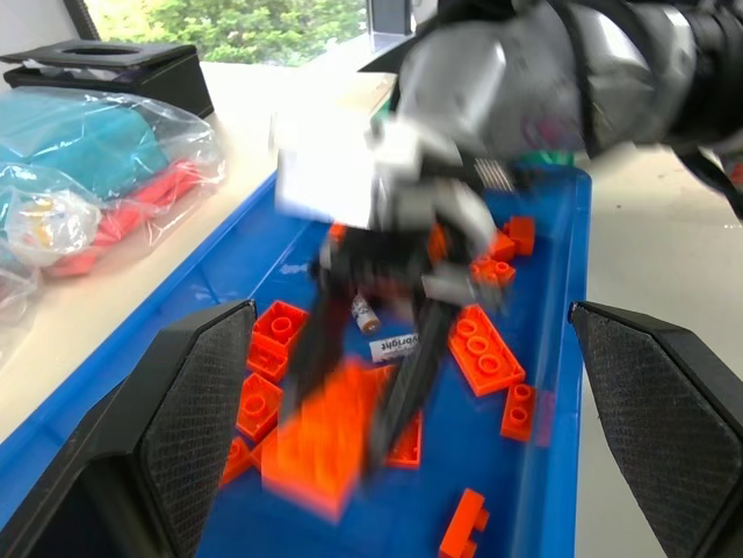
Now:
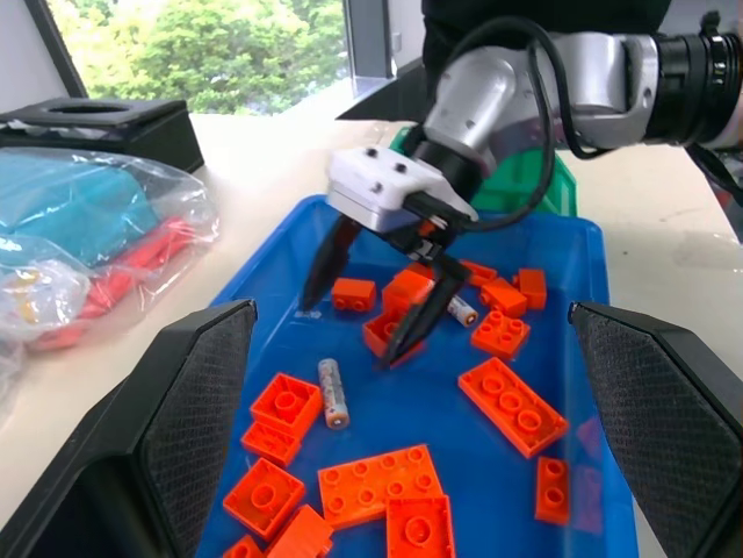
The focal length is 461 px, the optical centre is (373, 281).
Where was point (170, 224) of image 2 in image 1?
[177, 165]
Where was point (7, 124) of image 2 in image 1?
[22, 64]
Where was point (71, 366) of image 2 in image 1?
[83, 292]
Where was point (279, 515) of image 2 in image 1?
[266, 420]
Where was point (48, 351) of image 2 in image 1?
[62, 278]
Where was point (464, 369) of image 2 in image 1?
hidden
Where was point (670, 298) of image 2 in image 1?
[655, 248]
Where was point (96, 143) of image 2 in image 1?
[108, 84]
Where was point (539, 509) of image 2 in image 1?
[504, 426]
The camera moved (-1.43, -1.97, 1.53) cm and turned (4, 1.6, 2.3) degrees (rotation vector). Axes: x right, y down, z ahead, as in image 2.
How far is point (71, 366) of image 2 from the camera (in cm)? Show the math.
In image 1: (83, 292)
Lens distortion: small
Corrected for the turn = (83, 292) rotated by (-4, -1.6, -2.3) degrees = (65, 337)
Disparity in y = 337 - 366 = -29 px
Pixels from centre = 337 - 281 = 56 px
Depth = (focal length * move down - pixels from centre * move ahead) / disparity = (461 * (-1.97) - 56 * 1.53) / (-29) = (-908.17 - 85.68) / (-29) = -993.85 / (-29) = 34.3 cm
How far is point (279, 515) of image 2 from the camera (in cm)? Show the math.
In image 1: (266, 420)
Lens distortion: small
Corrected for the turn = (266, 420) rotated by (-4, -1.6, -2.3) degrees = (256, 462)
Disparity in y = 462 - 515 = -53 px
Pixels from centre = 462 - 281 = 181 px
Depth = (focal length * move down - pixels from centre * move ahead) / disparity = (461 * (-1.97) - 181 * 1.53) / (-53) = (-908.17 - 276.93) / (-53) = -1185.1 / (-53) = 22.4 cm
